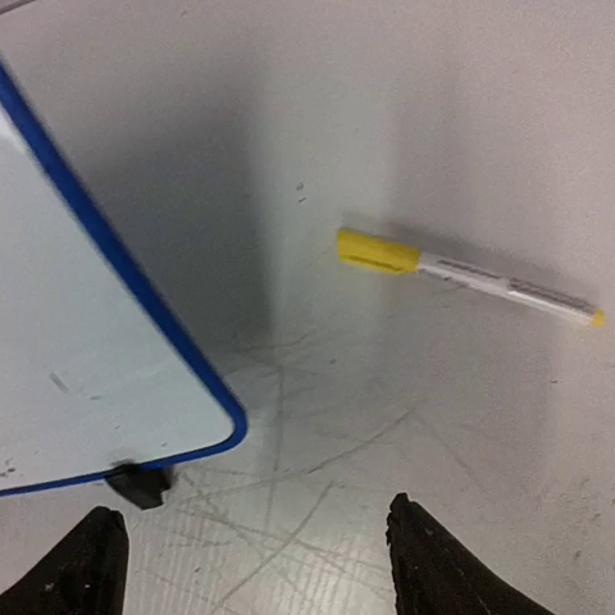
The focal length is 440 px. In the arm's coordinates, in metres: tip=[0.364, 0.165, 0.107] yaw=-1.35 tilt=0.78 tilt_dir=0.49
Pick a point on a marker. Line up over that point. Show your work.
Marker: pixel (468, 274)
Spot straight below the gripper: (318, 480)
Gap right in the picture ~ 0.078 m
Gap up in the picture ~ 0.092 m
Picture right, in the arm's axes = (cos(yaw), sin(yaw)) = (cos(-1.35), sin(-1.35)) = (0.219, -0.976)
Picture up, in the arm's axes = (-sin(yaw), cos(yaw)) = (0.976, 0.219)
Move = gap right * picture right + gap up * picture up = 0.078 * (0.219, -0.976) + 0.092 * (0.976, 0.219) = (0.107, -0.056) m
Target = tip + move = (0.364, 0.165) + (0.107, -0.056) = (0.471, 0.109) m
Length of the move = sqrt(0.107**2 + (-0.056)**2) = 0.121 m
Lined up before moving (within 0.02 m)? 0.121 >= 0.02, so no
